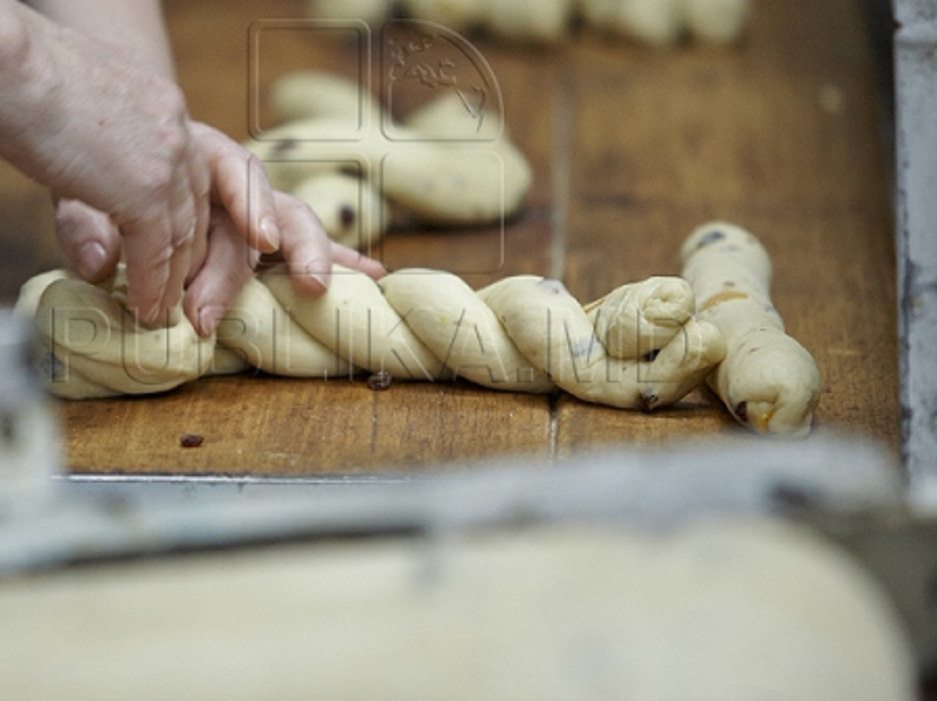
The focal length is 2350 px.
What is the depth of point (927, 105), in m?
1.036
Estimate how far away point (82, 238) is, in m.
1.168
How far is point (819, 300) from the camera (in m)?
1.290
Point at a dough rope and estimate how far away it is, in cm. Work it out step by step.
Pixel: (392, 338)
Opposite edges: (36, 331), (723, 344)
Span in pixels = √((723 - 36)² + (344 - 331)²) = 687 px
Physical span ≈ 34.0 cm
Depth = focal length · physical span / span in pixels = 2350 · 34.0 / 687 = 116.3 cm
